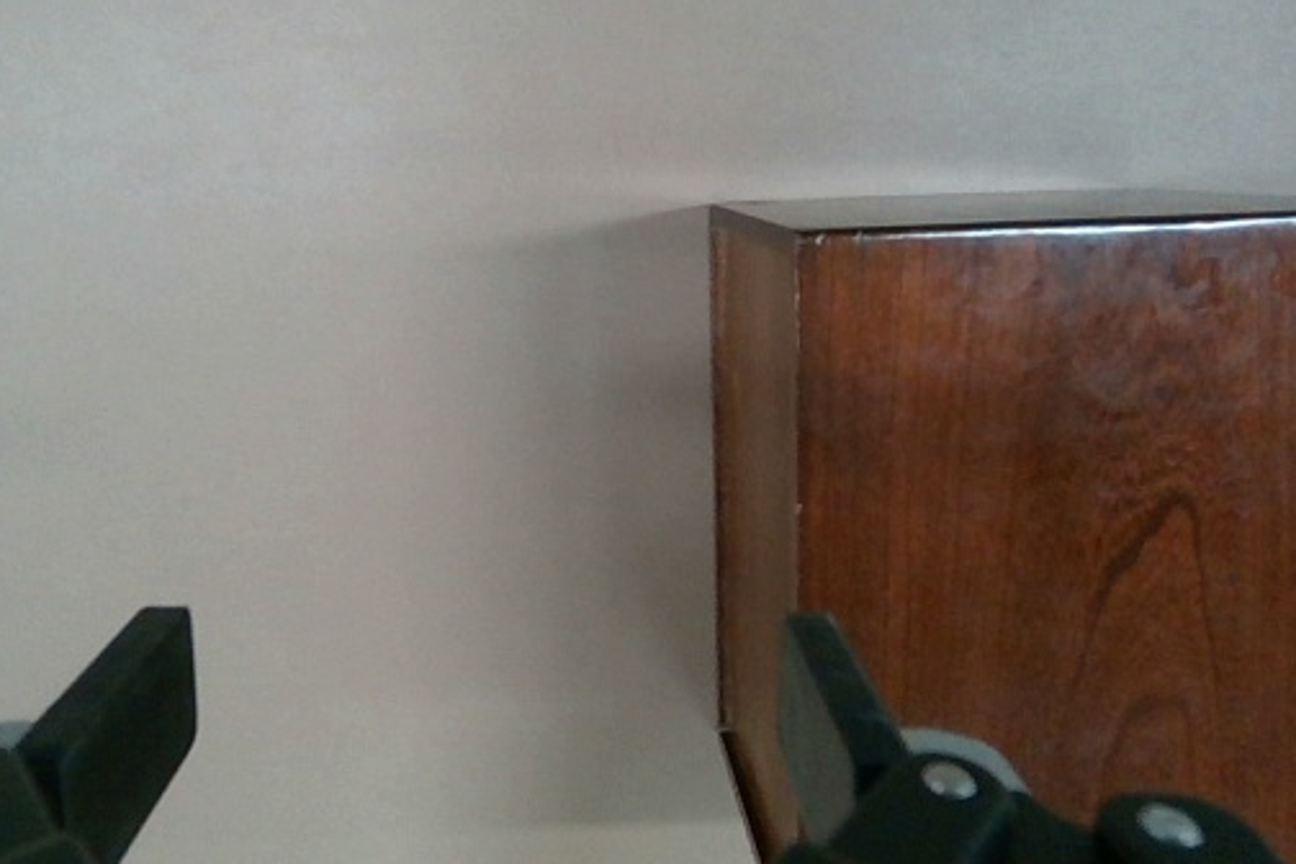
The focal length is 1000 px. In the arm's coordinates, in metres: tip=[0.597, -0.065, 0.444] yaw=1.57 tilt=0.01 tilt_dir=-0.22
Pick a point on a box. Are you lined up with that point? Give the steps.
Box: at (1081, 538)
Spot straight below the gripper: (533, 320)
Error right in the image ≈ 0.229 m
Error up in the image ≈ -0.069 m
Image right, in the arm's axes = (cos(yaw), sin(yaw)) = (cos(1.57), sin(1.57)) = (0.001, 1.000)
Image up, in the arm's axes = (-sin(yaw), cos(yaw)) = (-1.000, 0.001)
Move = error right × image right + error up × image up = 0.229 × (0.001, 1.000) + (-0.069) × (-1.000, 0.001) = (0.069, 0.229) m
New position = tip + move = (0.597, -0.065) + (0.069, 0.229) = (0.666, 0.164) m
Length of the move = √(0.069² + 0.229²) = 0.239 m
Lined up (within 0.02 m)? 0.239 ≥ 0.02, so no
